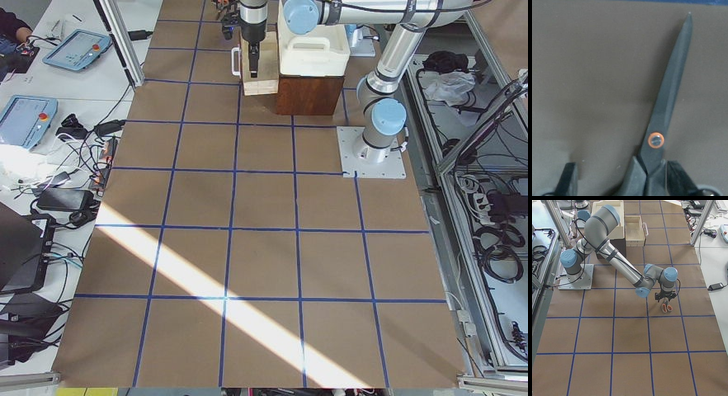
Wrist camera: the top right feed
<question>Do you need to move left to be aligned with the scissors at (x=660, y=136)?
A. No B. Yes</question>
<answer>A.</answer>
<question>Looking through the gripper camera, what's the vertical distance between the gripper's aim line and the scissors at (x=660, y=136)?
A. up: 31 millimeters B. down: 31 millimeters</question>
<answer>A.</answer>
